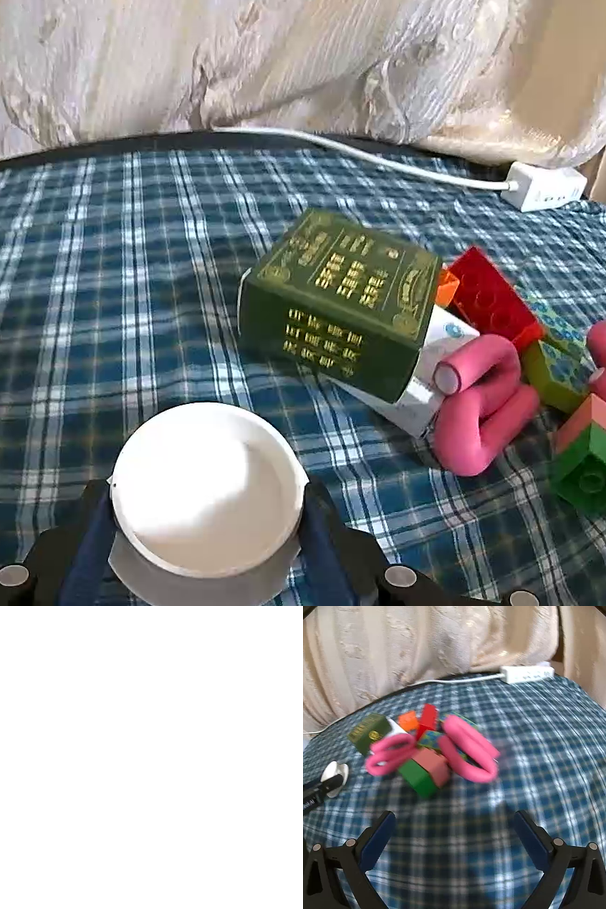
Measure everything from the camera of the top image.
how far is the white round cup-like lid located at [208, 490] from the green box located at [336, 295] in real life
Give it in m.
Approximately 0.079 m.
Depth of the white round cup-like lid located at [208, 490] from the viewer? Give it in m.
It's about 0.104 m away.
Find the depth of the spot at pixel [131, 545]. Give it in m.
Depth: 0.087 m.
